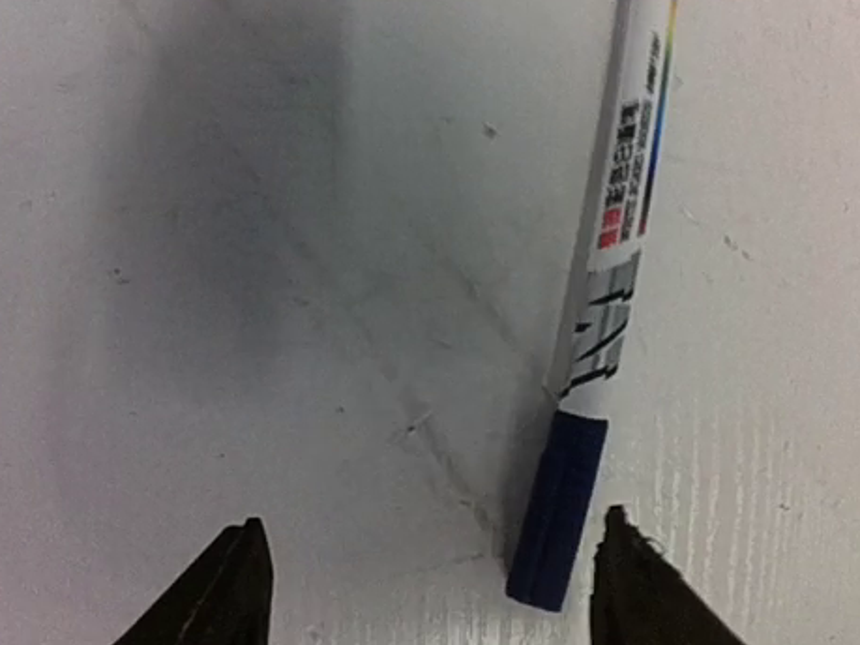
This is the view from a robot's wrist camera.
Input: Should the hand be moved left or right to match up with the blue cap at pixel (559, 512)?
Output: right
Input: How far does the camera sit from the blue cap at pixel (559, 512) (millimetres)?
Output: approx. 114 millimetres
